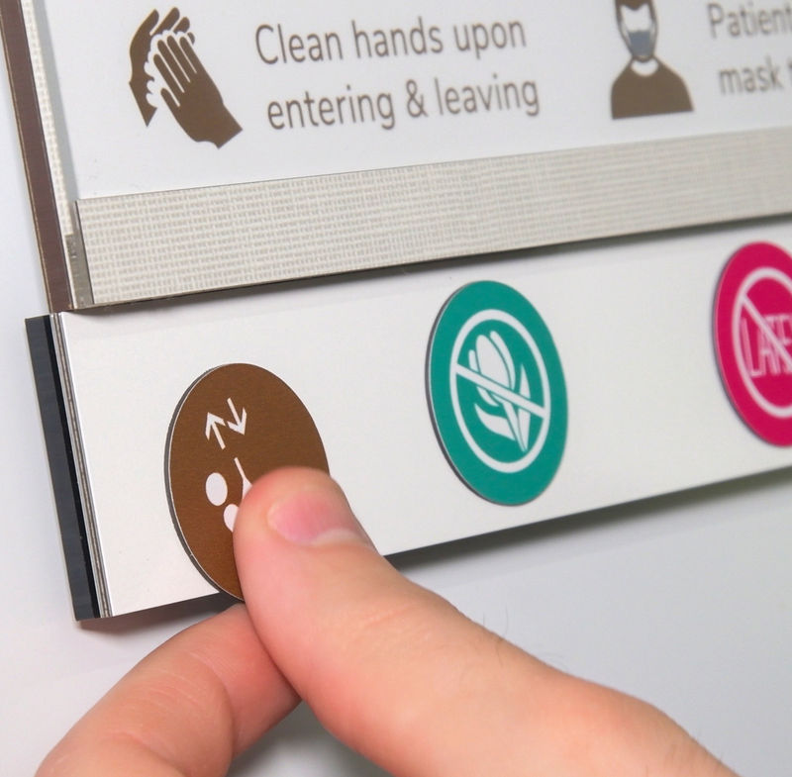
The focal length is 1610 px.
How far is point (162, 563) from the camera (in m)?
0.248
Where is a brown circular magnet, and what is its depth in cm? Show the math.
Location: (231, 457)
Edge pixels: (193, 560), (262, 370)
Span in pixels = √((262 - 193)² + (560 - 370)²) = 202 px
Real span ≈ 3.2 cm
Distance = focal length · real span / span in pixels = 1610 · 3.2 / 202 = 25.5 cm
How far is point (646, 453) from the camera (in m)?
0.290
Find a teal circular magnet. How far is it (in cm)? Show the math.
Location: (496, 392)
Edge pixels: (478, 283), (516, 503)
Span in pixels = √((516 - 478)² + (503 - 283)²) = 223 px
Real span ≈ 3.8 cm
Distance = focal length · real span / span in pixels = 1610 · 3.8 / 223 = 27.4 cm
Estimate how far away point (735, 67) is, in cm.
30.9
